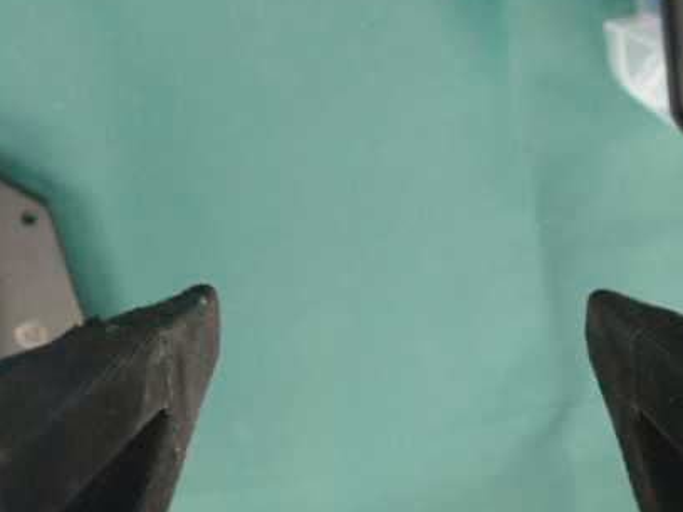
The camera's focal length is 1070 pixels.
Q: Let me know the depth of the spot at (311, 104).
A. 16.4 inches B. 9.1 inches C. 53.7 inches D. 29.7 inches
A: A
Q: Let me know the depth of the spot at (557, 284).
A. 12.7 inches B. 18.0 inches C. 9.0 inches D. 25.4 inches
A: B
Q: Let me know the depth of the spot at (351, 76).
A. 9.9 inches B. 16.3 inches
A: B
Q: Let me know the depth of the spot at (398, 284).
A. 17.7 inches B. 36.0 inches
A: A
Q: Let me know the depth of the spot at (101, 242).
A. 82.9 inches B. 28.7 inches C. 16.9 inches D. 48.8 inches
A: C
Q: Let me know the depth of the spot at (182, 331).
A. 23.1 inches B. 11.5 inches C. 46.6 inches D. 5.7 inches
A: D
